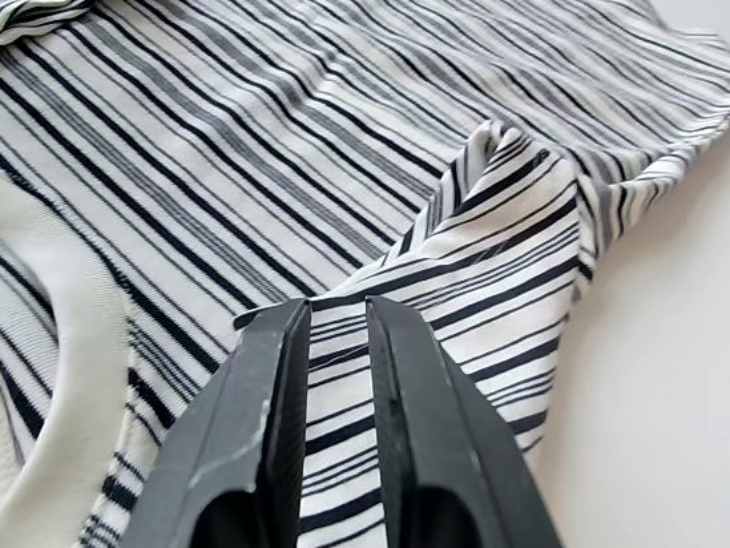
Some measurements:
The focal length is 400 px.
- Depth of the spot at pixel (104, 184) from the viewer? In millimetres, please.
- I'd say 151 mm.
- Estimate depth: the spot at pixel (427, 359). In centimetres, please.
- About 7.0 cm.
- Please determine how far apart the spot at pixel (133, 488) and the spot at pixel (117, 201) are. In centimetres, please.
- 10.1 cm
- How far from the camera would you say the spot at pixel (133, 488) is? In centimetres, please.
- About 10.1 cm from the camera.
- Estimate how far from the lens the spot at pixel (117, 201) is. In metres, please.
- The depth is 0.148 m.
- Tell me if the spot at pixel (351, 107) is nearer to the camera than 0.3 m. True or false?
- True.
